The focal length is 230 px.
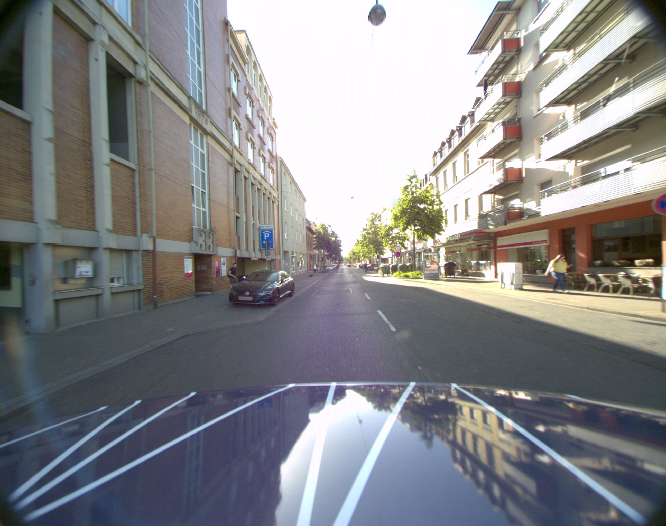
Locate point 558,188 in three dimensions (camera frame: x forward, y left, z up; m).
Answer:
(12.83, -12.31, 4.20)

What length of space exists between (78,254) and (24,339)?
7.41 ft

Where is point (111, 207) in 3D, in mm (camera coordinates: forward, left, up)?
(7165, 6816, 1789)

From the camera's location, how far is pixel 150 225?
8.13 metres

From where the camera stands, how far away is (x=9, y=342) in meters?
5.21

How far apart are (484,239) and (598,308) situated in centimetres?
1173

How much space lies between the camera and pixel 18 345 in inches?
198

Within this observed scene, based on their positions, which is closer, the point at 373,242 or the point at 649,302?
the point at 649,302

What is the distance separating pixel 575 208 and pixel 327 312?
12252 millimetres

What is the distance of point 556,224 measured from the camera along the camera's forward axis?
13281 mm

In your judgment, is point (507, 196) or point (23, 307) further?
point (507, 196)

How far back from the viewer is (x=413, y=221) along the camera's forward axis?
22.8 metres

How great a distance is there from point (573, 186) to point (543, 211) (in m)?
1.76

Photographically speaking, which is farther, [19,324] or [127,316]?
[127,316]

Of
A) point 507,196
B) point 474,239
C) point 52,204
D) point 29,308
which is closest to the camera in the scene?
point 29,308

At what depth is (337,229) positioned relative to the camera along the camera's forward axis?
72.4 m

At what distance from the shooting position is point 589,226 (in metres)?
11.5

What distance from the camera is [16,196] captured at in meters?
5.06

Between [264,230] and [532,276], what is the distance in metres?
20.9

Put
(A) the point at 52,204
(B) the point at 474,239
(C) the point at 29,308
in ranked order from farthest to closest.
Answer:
(B) the point at 474,239, (A) the point at 52,204, (C) the point at 29,308

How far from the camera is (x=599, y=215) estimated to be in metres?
10.9

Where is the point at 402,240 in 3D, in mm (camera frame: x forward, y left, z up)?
(33477, -9777, 3671)

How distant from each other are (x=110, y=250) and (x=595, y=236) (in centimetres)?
2000
